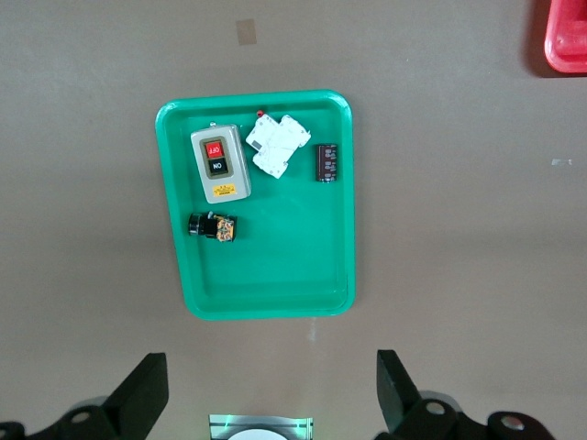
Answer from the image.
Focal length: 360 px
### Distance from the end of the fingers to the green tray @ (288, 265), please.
39.5 cm.

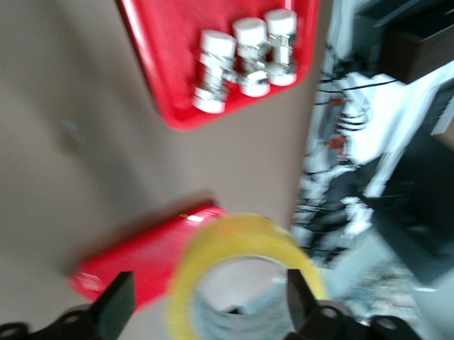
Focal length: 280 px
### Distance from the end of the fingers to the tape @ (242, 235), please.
4.3 cm.

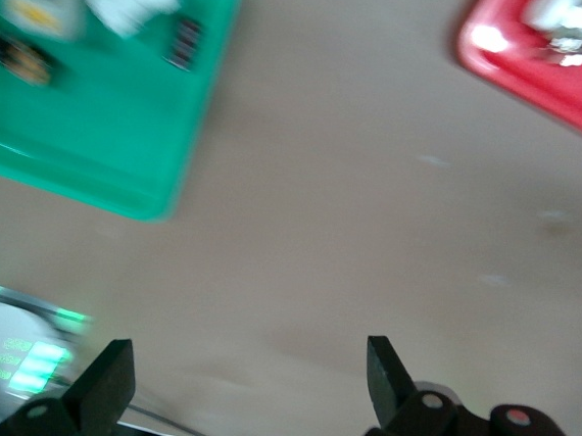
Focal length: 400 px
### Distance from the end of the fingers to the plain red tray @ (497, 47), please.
44.0 cm.

